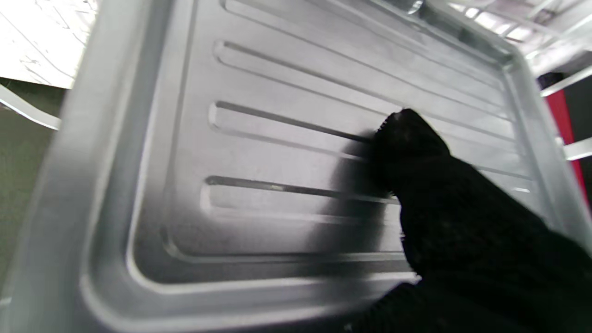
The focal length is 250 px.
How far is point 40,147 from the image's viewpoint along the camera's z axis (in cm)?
38.1

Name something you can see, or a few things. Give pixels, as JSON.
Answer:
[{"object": "tray", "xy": [277, 161]}]

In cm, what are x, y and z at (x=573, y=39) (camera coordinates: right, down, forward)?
(22.1, -10.2, 19.2)

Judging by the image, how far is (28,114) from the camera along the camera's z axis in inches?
8.10

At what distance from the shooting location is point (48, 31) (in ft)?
0.812

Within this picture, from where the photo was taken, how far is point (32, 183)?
367mm

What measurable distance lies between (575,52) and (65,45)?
47.7 cm

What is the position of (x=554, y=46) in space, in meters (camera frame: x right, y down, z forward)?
(0.213, -0.100, 0.200)

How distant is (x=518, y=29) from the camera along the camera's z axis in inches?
7.27

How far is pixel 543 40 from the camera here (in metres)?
0.196

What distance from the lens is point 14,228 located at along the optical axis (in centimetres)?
34.7

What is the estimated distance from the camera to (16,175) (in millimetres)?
362
